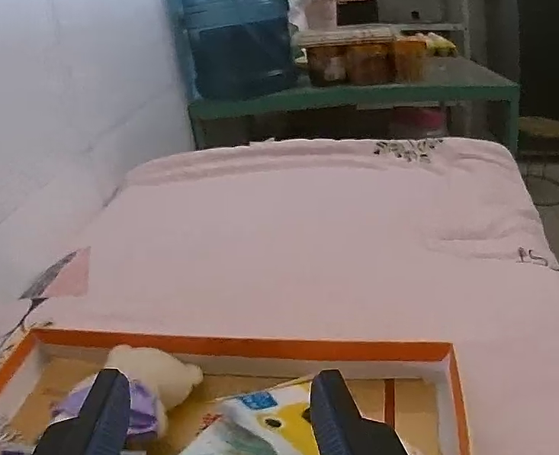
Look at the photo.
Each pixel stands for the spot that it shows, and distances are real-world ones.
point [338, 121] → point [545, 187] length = 921 mm
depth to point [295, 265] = 423 mm
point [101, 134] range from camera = 672 mm
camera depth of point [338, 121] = 1619 mm
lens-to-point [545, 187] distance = 1722 mm
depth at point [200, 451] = 213 mm
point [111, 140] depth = 707 mm
